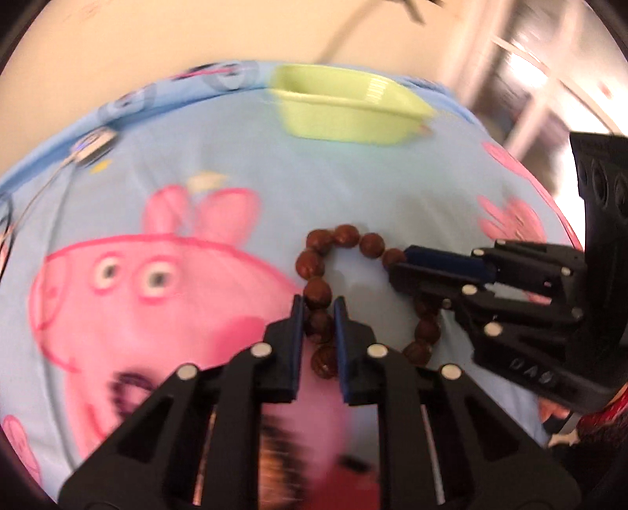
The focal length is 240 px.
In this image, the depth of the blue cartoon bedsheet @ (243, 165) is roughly 0.192m.
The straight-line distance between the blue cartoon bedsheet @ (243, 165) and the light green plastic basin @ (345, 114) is 0.106m.
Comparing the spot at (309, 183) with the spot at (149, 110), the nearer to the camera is the spot at (309, 183).
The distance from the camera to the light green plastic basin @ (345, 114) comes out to 0.202m.
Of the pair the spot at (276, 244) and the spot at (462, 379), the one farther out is the spot at (276, 244).
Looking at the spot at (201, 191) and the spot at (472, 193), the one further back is the spot at (472, 193).
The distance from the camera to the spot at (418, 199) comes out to 0.200m.
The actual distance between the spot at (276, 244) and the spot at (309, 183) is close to 0.065m.
